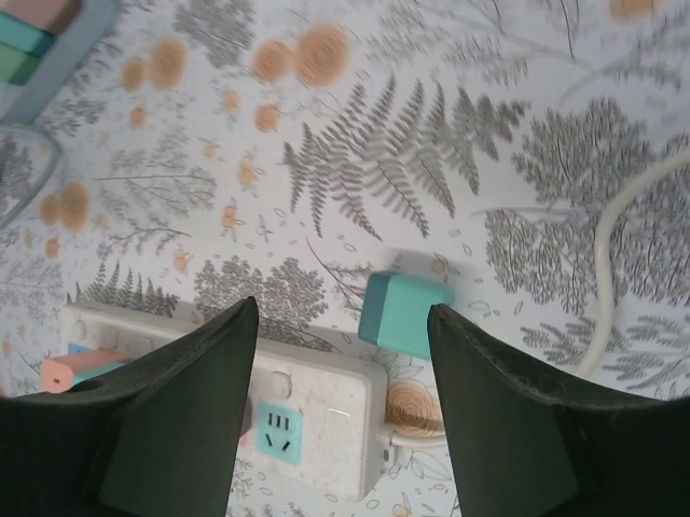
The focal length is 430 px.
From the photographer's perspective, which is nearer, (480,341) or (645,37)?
(480,341)

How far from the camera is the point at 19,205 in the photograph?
0.398m

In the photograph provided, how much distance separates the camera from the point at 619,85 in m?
0.206

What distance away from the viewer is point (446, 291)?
22.3 centimetres

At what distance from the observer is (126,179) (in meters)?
0.372

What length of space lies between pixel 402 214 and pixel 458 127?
0.059m

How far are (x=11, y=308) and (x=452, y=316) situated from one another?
532 millimetres

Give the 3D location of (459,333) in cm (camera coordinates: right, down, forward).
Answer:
(2.9, 2.0, 11.0)

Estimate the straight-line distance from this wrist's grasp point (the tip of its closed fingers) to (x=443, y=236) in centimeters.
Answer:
11.8

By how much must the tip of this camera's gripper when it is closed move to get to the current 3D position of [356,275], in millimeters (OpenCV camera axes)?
(8, -7, 124)

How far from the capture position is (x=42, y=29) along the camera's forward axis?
1.151 ft

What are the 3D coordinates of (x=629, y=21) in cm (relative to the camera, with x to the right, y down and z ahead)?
(13.6, -11.4, 20.3)

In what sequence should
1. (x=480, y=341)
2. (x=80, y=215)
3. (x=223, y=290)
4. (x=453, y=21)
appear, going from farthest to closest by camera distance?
(x=80, y=215) > (x=223, y=290) > (x=453, y=21) > (x=480, y=341)

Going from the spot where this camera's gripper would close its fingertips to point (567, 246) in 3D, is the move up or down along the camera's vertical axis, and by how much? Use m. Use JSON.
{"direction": "up", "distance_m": 0.025}

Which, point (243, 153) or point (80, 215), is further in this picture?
point (80, 215)

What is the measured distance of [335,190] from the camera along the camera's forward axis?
0.279m

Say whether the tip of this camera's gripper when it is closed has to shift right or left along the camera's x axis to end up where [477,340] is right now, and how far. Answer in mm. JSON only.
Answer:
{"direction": "right", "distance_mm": 34}

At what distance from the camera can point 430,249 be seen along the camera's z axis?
251 mm

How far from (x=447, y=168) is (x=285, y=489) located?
25.0 centimetres

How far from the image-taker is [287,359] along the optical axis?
265 millimetres

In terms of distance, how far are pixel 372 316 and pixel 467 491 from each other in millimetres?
142

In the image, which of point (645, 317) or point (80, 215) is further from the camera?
point (80, 215)

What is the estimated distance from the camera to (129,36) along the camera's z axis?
36.5 cm

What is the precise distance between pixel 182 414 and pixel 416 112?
21.9cm

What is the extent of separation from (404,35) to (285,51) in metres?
0.088

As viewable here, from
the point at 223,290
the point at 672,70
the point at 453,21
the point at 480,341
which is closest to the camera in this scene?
the point at 480,341

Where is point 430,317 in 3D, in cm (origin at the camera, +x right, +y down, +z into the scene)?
(2.8, 2.0, 14.3)
